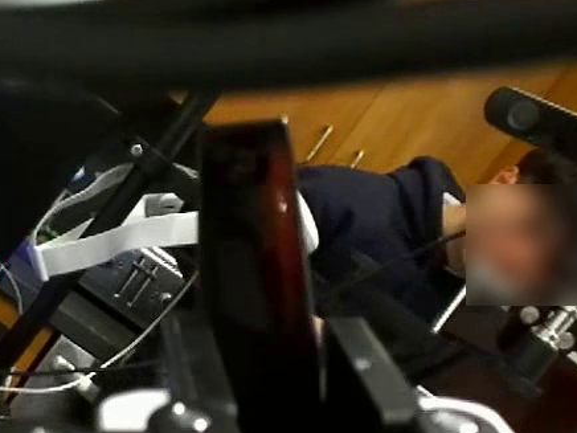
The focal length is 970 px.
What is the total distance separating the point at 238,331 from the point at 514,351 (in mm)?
533

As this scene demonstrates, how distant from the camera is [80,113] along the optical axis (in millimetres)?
1002

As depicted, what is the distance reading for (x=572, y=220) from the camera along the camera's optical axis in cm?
66.9

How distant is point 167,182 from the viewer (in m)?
1.031

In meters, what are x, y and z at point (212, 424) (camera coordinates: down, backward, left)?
(0.027, -0.125, 0.010)

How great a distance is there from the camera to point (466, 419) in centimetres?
13.4

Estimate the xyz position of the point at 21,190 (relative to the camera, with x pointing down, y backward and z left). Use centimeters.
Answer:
(-3.1, -104.0, 29.1)

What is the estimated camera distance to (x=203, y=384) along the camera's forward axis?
14.0cm

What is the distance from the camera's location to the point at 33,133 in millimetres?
1012

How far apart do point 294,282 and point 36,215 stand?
93.1 cm

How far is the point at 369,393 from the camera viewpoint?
0.480 ft

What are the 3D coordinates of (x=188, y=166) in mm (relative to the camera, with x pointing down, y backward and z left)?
(-54, -1044, 107)

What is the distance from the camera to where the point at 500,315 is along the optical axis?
68.9 cm

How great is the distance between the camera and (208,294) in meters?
0.168
